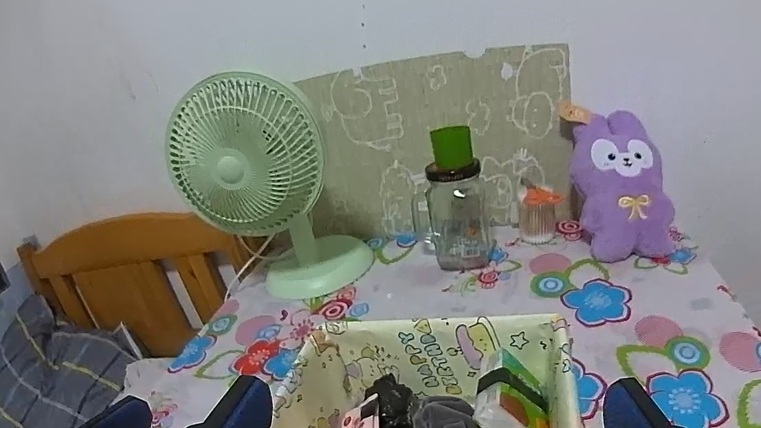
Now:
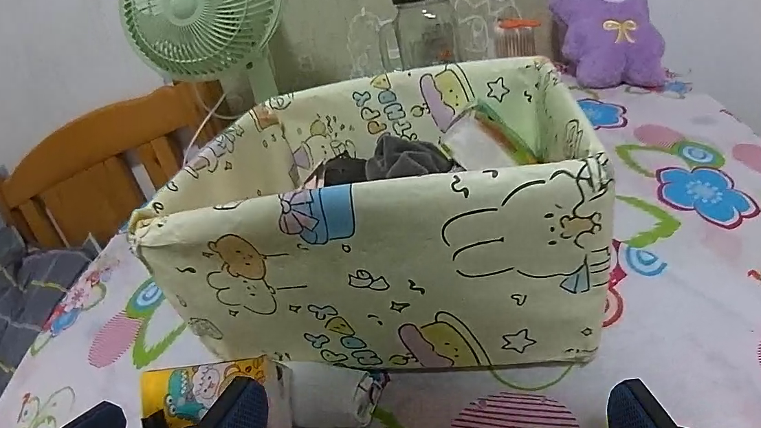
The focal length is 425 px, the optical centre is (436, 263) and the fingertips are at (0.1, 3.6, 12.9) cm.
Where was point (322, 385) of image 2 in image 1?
out of view
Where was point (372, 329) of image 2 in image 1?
out of view
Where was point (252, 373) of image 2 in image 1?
out of view
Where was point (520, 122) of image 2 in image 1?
[534, 363]
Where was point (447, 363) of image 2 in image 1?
out of view
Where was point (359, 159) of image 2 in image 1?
[402, 387]
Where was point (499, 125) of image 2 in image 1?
[517, 385]
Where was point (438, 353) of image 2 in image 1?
out of view
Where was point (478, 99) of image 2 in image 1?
[502, 348]
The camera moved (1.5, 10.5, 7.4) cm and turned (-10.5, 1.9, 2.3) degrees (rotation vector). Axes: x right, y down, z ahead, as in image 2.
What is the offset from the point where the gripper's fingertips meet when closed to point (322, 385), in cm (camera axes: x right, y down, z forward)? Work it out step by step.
Match in image 1: out of view, so can't triangulate
Depth by eye: about 17.6 cm
Right of the camera: about -5.0 cm
Down from the camera: about 5.3 cm
Offset = (right, down, depth) - fingertips = (-5.0, 5.3, 17.6) - (0.1, 3.6, 12.9) = (-5.1, 1.7, 4.7) cm
Between the fingers? no
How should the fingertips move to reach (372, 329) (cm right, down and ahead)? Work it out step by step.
Match in image 1: out of view, so can't triangulate
Depth by eye: about 17.0 cm
Right of the camera = (x - centre x) * depth / focal length = (372 - 436) * 17.0 / 425 = -2.6 cm
Down from the camera = (y - centre y) * depth / focal length = (329 - 263) * 17.0 / 425 = 2.6 cm
Offset = (right, down, depth) - fingertips = (-2.6, 2.6, 17.0) - (0.1, 3.6, 12.9) = (-2.7, -1.0, 4.1) cm
Between the fingers? no
